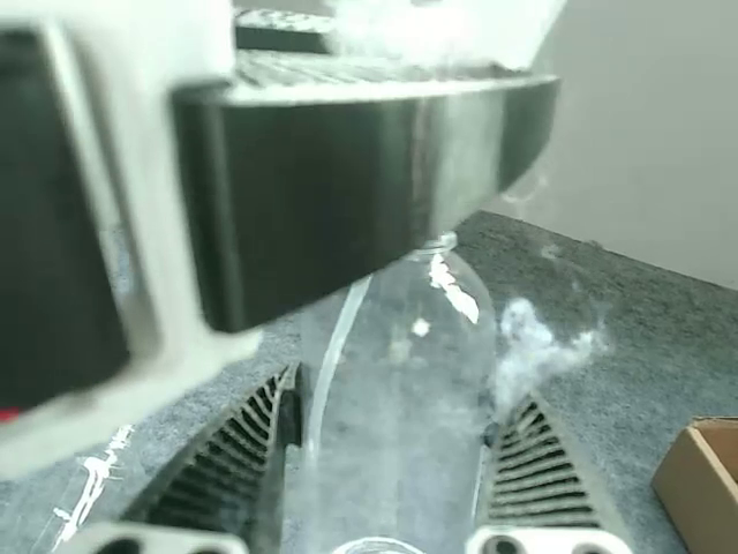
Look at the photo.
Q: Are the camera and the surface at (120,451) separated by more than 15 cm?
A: Yes.
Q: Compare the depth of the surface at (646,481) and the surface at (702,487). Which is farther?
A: The surface at (646,481).
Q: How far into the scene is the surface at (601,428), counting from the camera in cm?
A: 27.1 cm.
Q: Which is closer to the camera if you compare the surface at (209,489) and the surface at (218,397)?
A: The surface at (209,489).
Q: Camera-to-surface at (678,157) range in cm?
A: 38.1 cm.
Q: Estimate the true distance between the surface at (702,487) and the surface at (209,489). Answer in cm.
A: 20.9 cm.
